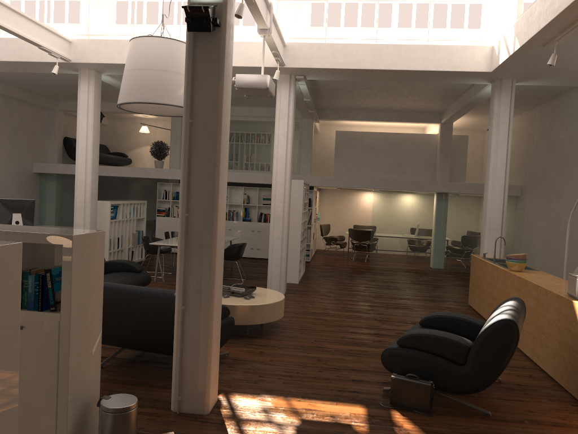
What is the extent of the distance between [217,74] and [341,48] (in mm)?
6029

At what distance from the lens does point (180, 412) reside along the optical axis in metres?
5.21

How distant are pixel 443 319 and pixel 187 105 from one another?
4334 millimetres

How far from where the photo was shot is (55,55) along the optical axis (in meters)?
10.5

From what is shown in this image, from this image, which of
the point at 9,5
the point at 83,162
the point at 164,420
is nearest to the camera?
the point at 164,420

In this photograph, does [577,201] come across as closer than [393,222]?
Yes

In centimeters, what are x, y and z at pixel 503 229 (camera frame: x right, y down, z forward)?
(467, 28, 1087)

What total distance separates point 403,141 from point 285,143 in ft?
25.6

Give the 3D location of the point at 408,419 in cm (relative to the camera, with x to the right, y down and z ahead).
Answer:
(128, 215, 534)

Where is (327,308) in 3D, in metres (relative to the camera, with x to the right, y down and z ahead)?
(0.79, 1.90, 10.35)

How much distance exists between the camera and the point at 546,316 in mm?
7079

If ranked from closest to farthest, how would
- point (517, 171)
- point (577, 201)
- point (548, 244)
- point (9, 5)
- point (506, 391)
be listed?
point (506, 391) → point (9, 5) → point (577, 201) → point (548, 244) → point (517, 171)

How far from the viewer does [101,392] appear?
562 centimetres

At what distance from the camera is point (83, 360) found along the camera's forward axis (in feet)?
14.0

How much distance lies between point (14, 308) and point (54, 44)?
885 centimetres

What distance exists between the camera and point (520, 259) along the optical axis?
8.68 m

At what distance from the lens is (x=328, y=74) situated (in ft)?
36.2

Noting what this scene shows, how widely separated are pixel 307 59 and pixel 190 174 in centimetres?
625

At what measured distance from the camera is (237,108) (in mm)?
17851

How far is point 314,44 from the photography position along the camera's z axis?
1045 centimetres

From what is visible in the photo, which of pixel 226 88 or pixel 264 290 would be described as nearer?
pixel 226 88

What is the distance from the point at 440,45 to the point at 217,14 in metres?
6.56

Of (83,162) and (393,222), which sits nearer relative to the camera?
(83,162)
